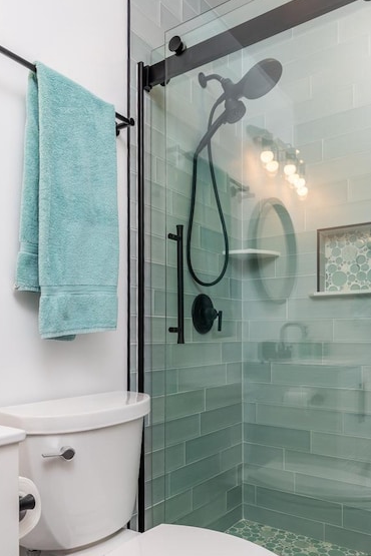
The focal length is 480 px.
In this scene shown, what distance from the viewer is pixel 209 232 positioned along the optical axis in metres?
1.86

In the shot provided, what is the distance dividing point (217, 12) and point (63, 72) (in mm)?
634

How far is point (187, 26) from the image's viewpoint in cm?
187

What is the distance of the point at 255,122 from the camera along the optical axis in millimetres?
1816

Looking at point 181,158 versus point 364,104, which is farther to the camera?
point 181,158

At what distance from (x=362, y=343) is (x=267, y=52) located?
1028mm

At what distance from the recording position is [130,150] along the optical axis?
1803 mm

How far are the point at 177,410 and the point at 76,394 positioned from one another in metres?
0.47

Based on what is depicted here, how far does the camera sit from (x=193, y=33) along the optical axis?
1.85 m

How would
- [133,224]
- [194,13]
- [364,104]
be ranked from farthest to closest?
[194,13] > [133,224] > [364,104]

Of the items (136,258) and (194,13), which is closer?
(136,258)

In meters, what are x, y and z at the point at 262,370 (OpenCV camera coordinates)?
(0.28, 0.35, 1.80)

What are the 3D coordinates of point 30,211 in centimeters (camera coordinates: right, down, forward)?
(-42, -17, 128)

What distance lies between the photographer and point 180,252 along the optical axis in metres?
1.82

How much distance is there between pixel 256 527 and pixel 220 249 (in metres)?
1.05

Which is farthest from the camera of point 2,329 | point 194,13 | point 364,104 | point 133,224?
point 194,13

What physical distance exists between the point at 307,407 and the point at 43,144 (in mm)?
1180

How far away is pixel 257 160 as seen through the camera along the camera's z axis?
1.81 meters

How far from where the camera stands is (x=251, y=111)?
1825mm

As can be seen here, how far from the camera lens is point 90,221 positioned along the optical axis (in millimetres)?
1403

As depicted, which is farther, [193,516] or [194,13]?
[194,13]

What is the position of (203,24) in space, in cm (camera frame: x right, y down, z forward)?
(6, -91, 183)

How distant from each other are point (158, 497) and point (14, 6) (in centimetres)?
162
